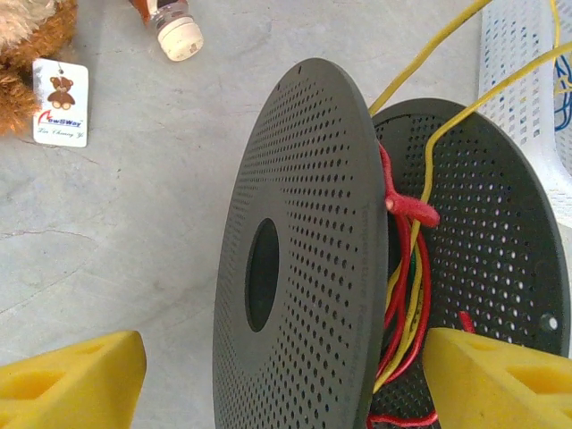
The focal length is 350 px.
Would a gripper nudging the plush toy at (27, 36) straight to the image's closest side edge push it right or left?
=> left
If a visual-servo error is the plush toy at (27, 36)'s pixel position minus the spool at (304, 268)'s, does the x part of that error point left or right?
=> left
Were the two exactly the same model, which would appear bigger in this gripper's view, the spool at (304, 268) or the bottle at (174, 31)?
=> the spool
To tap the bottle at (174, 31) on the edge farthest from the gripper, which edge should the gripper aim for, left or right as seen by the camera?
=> left
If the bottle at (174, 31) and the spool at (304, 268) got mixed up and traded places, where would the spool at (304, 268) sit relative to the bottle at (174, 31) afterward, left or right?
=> left
